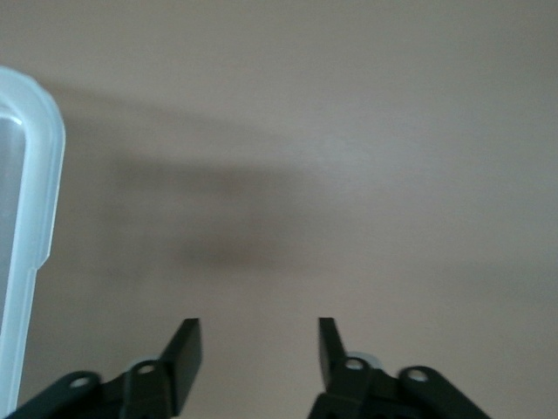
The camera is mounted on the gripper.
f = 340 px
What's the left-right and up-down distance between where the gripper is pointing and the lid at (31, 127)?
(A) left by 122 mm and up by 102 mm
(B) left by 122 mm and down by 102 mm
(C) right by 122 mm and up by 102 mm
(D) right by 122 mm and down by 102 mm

A

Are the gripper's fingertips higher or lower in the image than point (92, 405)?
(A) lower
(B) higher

B

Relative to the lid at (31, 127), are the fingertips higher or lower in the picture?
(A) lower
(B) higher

A

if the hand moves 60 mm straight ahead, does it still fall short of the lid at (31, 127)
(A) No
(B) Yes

A

